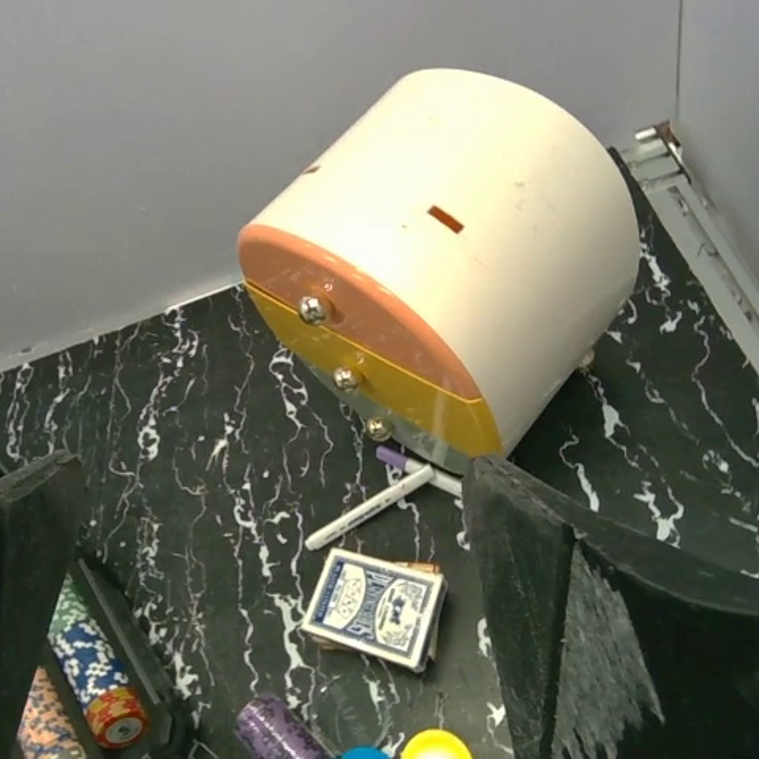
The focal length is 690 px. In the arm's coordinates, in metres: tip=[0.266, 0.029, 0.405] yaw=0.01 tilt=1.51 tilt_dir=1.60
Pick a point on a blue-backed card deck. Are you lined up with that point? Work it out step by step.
Blue-backed card deck: pixel (375, 604)
Going straight down, the gripper lands at: (528, 743)
Gap right in the image: about -0.083 m
Gap up in the image: about 0.091 m
Image right, in the arm's axes = (cos(yaw), sin(yaw)) = (cos(0.01), sin(0.01)) = (1.000, 0.010)
Image up, in the arm's axes = (-sin(yaw), cos(yaw)) = (-0.010, 1.000)
Move = gap right * image right + gap up * image up = -0.083 * (1.000, 0.010) + 0.091 * (-0.010, 1.000) = (-0.084, 0.090) m
Target = tip + move = (0.266, 0.029) + (-0.084, 0.090) = (0.182, 0.119) m
Length of the move = sqrt((-0.084)^2 + 0.090^2) = 0.123 m
Lined up (within 0.02 m)? 0.123 >= 0.02, so no
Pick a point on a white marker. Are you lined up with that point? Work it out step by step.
White marker: pixel (422, 475)
Going straight down, the gripper lands at: (528, 743)
Gap right in the image: about -0.041 m
Gap up in the image: about 0.198 m
Image right, in the arm's axes = (cos(yaw), sin(yaw)) = (cos(0.01), sin(0.01)) = (1.000, 0.010)
Image up, in the arm's axes = (-sin(yaw), cos(yaw)) = (-0.010, 1.000)
Move = gap right * image right + gap up * image up = -0.041 * (1.000, 0.010) + 0.198 * (-0.010, 1.000) = (-0.043, 0.198) m
Target = tip + move = (0.266, 0.029) + (-0.043, 0.198) = (0.223, 0.227) m
Length of the move = sqrt((-0.043)^2 + 0.198^2) = 0.203 m
Lined up (within 0.02 m)? 0.203 >= 0.02, so no
